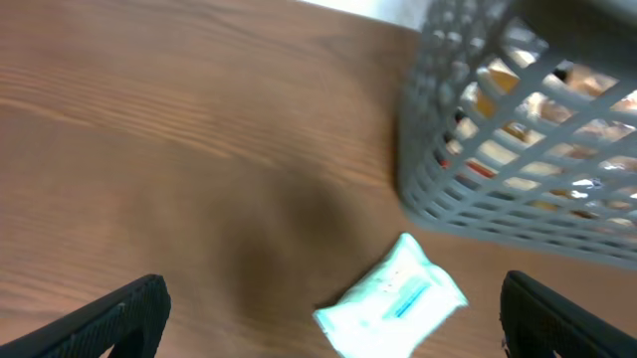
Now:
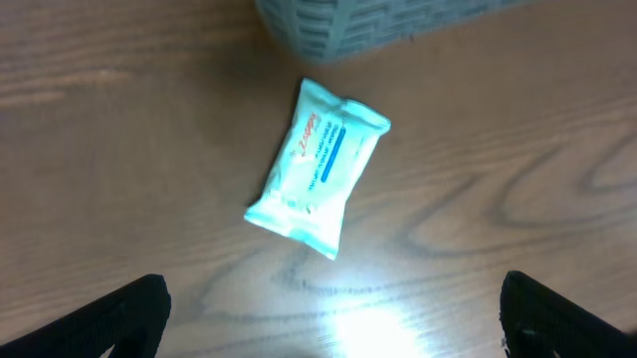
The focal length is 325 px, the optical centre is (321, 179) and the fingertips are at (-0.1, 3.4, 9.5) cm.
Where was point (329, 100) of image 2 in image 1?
[422, 258]
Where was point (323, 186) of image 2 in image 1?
[398, 321]
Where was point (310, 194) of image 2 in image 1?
[383, 323]
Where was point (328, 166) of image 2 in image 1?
[406, 306]
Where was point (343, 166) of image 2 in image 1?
[421, 313]
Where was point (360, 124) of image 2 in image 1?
[443, 288]
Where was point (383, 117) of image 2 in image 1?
[462, 294]
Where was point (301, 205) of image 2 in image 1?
[372, 328]
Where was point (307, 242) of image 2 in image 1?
out of view
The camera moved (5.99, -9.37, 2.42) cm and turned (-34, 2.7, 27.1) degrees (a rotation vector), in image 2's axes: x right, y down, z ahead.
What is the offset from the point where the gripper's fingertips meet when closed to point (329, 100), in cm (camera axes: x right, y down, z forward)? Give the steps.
Same point in image 1: (422, 258)
Lens distortion: small
With the camera's turn undone = (422, 258) rotated by (34, -2.7, -27.1) degrees = (391, 10)
Shift in y = 10 - 100 = -90 px
Pixels from centre = 10 - 179 = -169 px
Depth = (focal length * move down - pixels from centre * move ahead) / shift = (325 * (-9.37) - (-169) * 2.42) / (-90) = (-3045.25 - (-408.98)) / (-90) = -2636.27 / (-90) = 29.3 cm
Right of the camera = (x - centre x) * depth / focal length = (329 - 321) * 29.3 / 325 = 0.7 cm
Down from the camera = (y - centre y) * depth / focal length = (100 - 179) * 29.3 / 325 = -7.1 cm
From the fingertips = (right, down, depth) - fingertips = (0.7, -7.1, 29.3) - (-0.1, 3.4, 9.5) = (0.8, -10.5, 19.8) cm
Would closing now pinch that exact spot? no
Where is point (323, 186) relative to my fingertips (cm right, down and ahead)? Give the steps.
Same point in image 1: (398, 321)
Lens distortion: small
With the camera's turn undone = (398, 321) rotated by (34, -2.7, -27.1) degrees = (388, 81)
Shift in y = 81 - 186 = -105 px
Pixels from centre = 81 - 179 = -98 px
Depth = (focal length * move down - pixels from centre * move ahead) / shift = (325 * (-9.37) - (-98) * 2.42) / (-105) = (-3045.25 - (-237.16)) / (-105) = -2808.09 / (-105) = 26.7 cm
Right of the camera = (x - centre x) * depth / focal length = (323 - 321) * 26.7 / 325 = 0.2 cm
Down from the camera = (y - centre y) * depth / focal length = (186 - 179) * 26.7 / 325 = 0.6 cm
From the fingertips = (right, down, depth) - fingertips = (0.2, 0.6, 26.7) - (-0.1, 3.4, 9.5) = (0.3, -2.8, 17.2) cm
Would closing now pinch that exact spot? no
